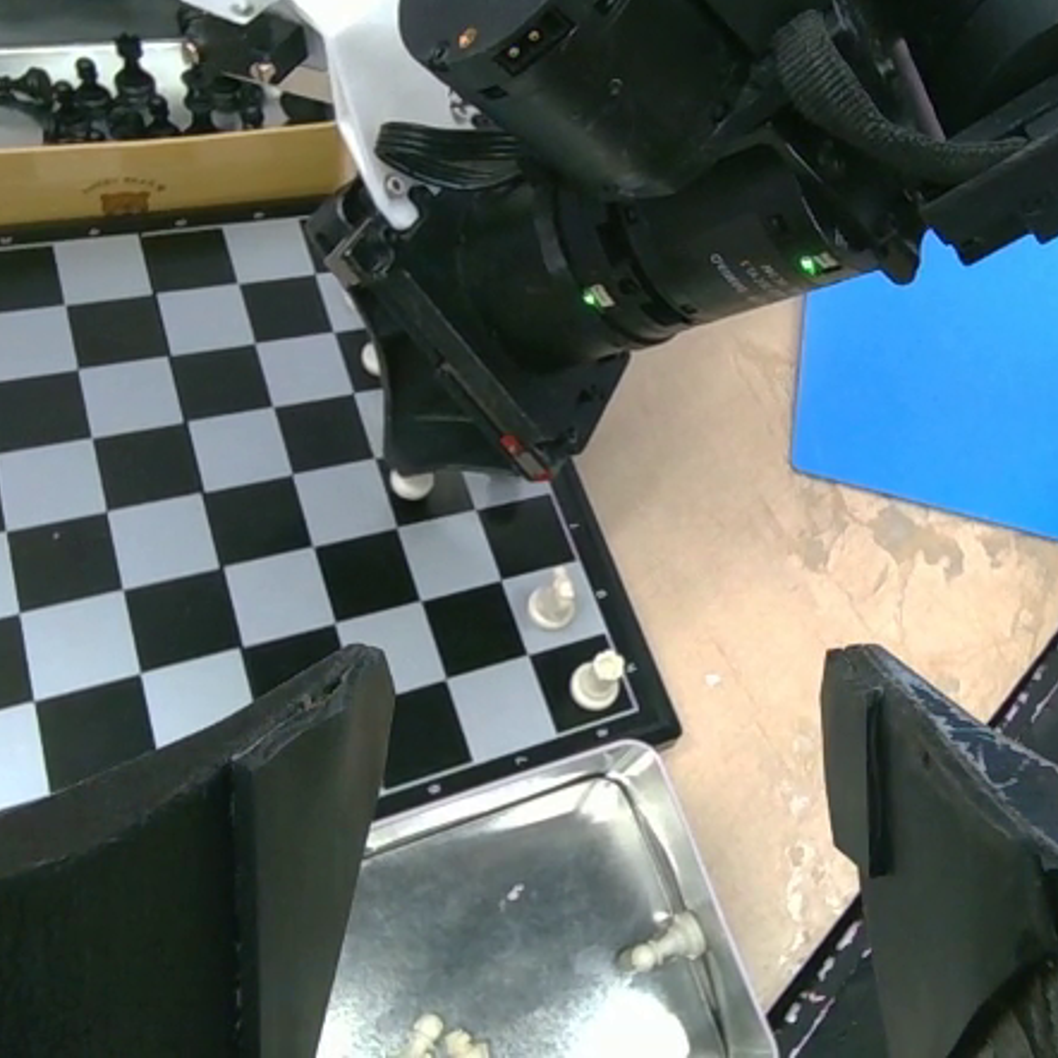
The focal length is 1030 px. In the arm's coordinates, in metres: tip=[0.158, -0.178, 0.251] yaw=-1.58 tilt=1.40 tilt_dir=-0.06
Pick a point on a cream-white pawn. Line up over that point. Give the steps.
Cream-white pawn: pixel (597, 676)
Going straight down, the gripper lands at: (460, 932)
Gap right in the image: about 0.038 m
Gap up in the image: about 0.084 m
Image right, in the arm's axes = (cos(yaw), sin(yaw)) = (cos(-1.58), sin(-1.58)) = (-0.009, -1.000)
Image up, in the arm's axes = (-sin(yaw), cos(yaw)) = (1.000, -0.009)
Move = gap right * image right + gap up * image up = 0.038 * (-0.009, -1.000) + 0.084 * (1.000, -0.009) = (0.084, -0.039) m
Goal = tip + move = (0.158, -0.178) + (0.084, -0.039) = (0.242, -0.217) m
Length of the move = sqrt(0.084^2 + (-0.039)^2) = 0.093 m
Lined up before the move (within 0.02 m)? 0.093 >= 0.02, so no
